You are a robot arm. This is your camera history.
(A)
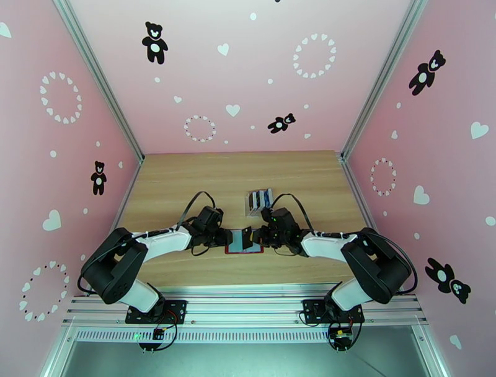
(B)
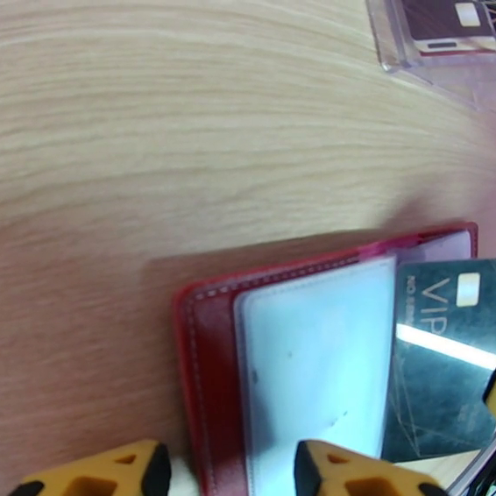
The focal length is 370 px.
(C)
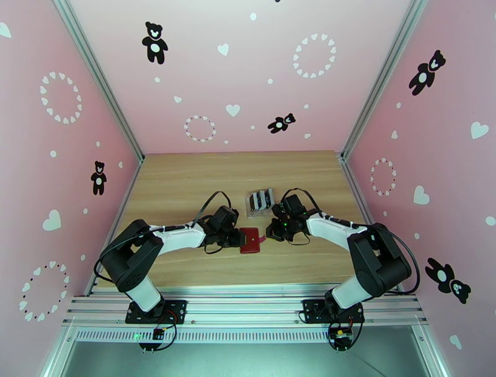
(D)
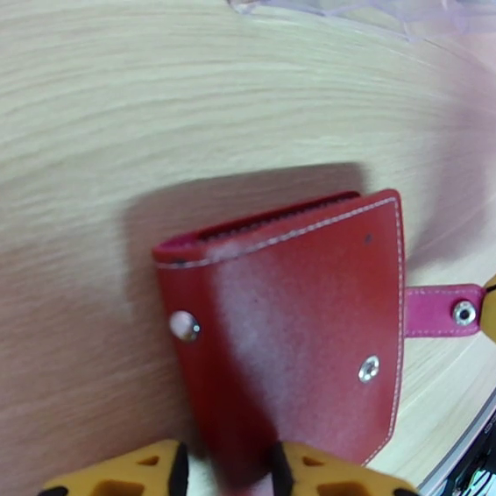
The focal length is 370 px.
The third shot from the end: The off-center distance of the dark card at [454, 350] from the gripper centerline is 8 centimeters to the right.
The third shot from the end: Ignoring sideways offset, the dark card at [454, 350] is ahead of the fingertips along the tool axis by 3 centimeters.
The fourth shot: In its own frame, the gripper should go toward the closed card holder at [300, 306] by 2 centimeters to the right and 4 centimeters up.
